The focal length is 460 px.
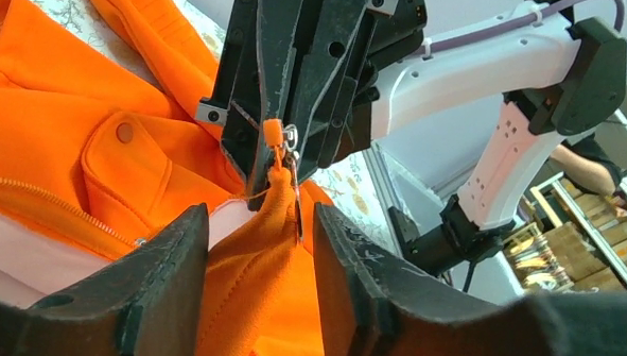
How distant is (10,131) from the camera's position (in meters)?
0.25

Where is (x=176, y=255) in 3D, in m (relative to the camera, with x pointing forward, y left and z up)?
(0.095, 0.029, -0.016)

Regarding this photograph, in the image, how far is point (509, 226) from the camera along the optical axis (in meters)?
0.64

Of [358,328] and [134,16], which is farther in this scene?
[134,16]

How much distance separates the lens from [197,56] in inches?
21.74

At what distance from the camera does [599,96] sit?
0.42 m

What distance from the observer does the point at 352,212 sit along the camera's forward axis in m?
0.67

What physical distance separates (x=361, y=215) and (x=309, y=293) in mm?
272

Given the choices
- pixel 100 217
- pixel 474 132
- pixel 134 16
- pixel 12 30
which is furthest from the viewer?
pixel 474 132

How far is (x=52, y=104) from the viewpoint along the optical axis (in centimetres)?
29.2

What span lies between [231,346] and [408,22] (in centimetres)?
23.4

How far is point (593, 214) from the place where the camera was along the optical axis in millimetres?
3953

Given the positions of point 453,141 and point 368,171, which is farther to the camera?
point 453,141

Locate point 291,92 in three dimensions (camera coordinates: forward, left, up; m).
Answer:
(0.194, 0.010, 0.036)

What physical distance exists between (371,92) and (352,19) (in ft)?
0.49

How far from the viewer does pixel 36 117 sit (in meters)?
0.28

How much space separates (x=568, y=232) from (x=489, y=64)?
4.07 meters

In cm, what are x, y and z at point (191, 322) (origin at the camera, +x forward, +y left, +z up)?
(10.6, 2.9, -3.4)

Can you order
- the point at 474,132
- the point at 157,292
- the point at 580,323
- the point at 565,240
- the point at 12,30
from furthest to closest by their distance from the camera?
the point at 565,240, the point at 474,132, the point at 12,30, the point at 157,292, the point at 580,323

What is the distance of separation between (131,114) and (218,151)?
99 mm

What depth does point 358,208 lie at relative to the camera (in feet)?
2.26

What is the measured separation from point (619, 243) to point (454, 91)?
13.600 ft

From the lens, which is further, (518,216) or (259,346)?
(518,216)
